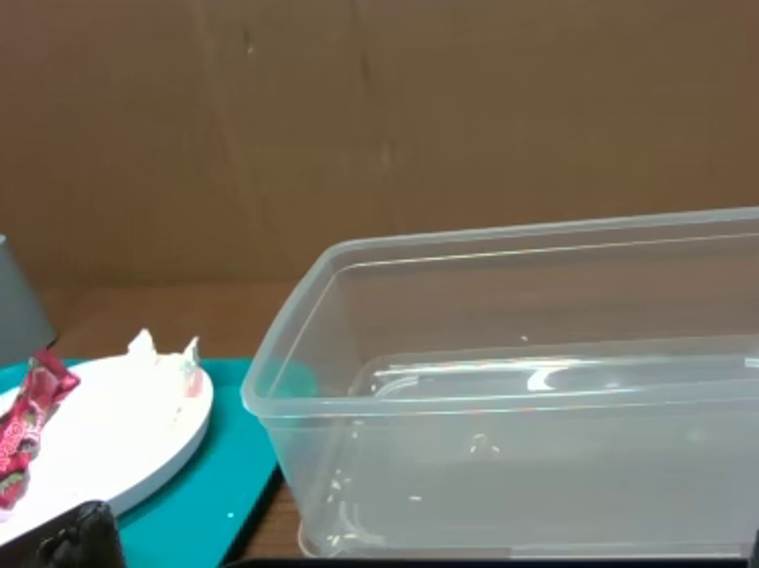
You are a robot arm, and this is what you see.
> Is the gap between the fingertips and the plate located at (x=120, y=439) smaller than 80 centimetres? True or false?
True
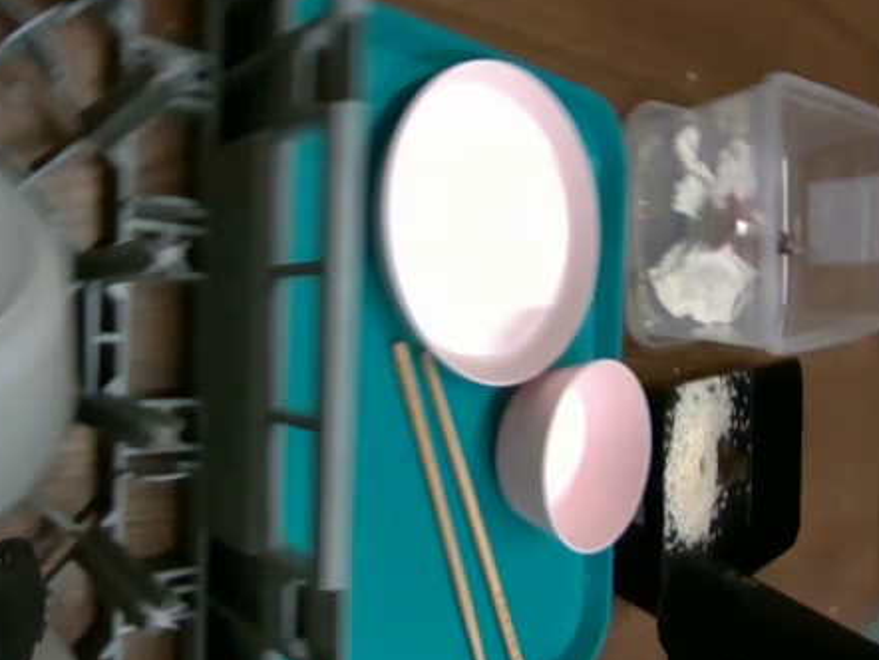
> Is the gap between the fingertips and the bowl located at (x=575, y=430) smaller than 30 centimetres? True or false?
False
